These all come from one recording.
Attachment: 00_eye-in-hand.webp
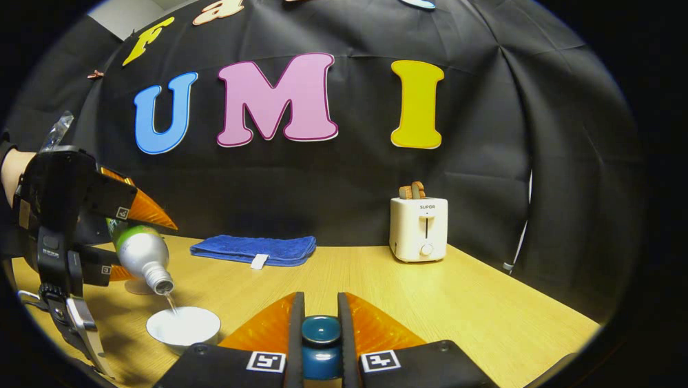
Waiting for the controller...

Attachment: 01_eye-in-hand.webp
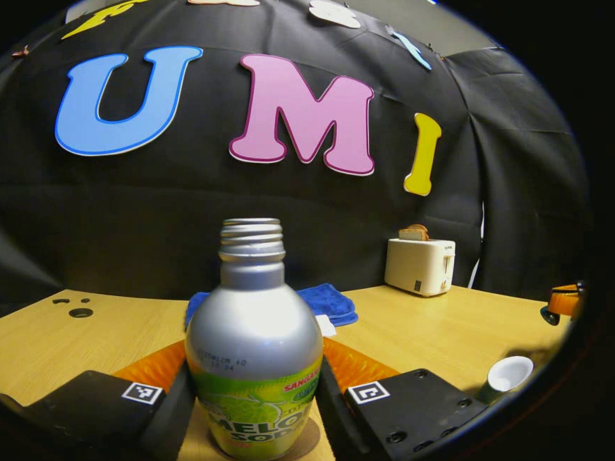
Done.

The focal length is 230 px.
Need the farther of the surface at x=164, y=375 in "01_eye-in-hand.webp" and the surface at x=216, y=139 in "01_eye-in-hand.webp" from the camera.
The surface at x=216, y=139 in "01_eye-in-hand.webp".

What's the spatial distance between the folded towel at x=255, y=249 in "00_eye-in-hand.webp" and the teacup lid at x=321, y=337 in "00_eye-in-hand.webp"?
Approx. 58.1 cm.

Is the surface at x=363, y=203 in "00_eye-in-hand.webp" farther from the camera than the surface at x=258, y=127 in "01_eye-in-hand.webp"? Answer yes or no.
Yes.

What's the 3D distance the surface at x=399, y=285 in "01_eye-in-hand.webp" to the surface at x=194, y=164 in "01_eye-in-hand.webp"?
Approx. 63.2 cm.

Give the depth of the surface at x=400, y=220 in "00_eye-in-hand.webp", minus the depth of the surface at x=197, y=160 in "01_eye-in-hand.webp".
19.6 cm.

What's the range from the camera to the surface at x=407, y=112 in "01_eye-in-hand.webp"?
Approx. 59.9 cm.

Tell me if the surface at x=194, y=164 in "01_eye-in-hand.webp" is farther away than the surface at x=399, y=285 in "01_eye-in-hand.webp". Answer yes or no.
No.

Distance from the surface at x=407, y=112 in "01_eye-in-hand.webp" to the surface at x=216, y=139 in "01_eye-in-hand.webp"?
Approx. 61.0 cm.

